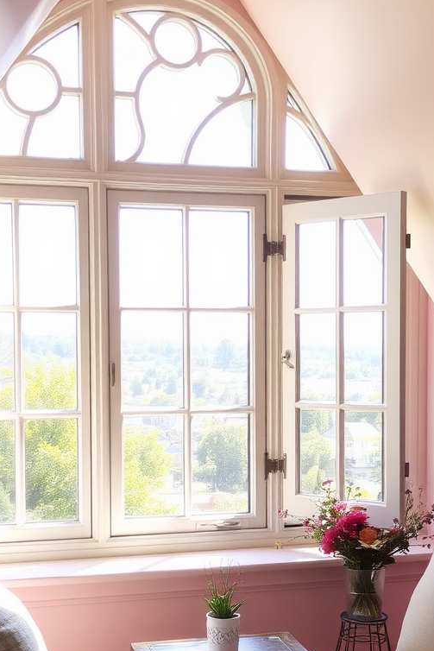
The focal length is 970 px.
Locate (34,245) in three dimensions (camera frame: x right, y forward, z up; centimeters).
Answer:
(-73, 393, 31)

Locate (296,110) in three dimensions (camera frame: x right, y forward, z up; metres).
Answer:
(0.34, 4.25, 0.91)

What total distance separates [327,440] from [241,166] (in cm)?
121

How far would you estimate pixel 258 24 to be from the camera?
415 centimetres

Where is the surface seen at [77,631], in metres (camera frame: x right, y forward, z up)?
(-0.52, 3.54, -1.14)

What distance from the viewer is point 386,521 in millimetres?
3696

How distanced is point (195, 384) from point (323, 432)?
1.87 ft

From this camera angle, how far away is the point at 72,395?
392 cm

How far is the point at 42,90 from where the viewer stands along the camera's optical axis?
399 cm

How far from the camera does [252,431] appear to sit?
4.11 metres

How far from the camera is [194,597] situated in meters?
3.66

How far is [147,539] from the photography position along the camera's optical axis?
3.89 metres

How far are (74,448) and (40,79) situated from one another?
1.47m

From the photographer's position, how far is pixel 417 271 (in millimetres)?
3888

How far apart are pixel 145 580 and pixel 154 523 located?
14.6 inches

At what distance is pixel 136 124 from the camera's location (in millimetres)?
4072

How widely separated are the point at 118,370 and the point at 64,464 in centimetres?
44

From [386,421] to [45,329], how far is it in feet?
4.60
